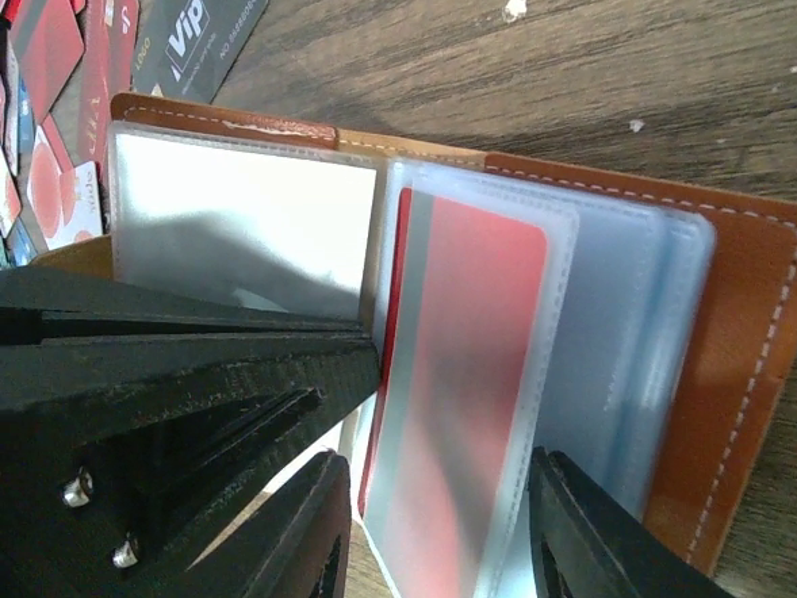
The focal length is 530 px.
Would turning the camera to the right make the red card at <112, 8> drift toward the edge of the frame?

yes

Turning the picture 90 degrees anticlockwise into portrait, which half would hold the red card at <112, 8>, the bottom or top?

bottom

